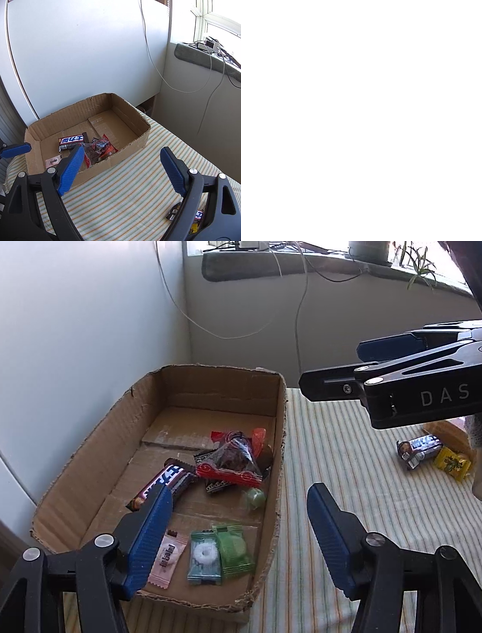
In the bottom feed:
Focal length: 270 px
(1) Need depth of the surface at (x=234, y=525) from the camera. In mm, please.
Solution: 219 millimetres
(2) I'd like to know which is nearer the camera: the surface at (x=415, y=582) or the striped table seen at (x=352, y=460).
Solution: The surface at (x=415, y=582)
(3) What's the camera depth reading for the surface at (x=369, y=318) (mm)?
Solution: 612 millimetres
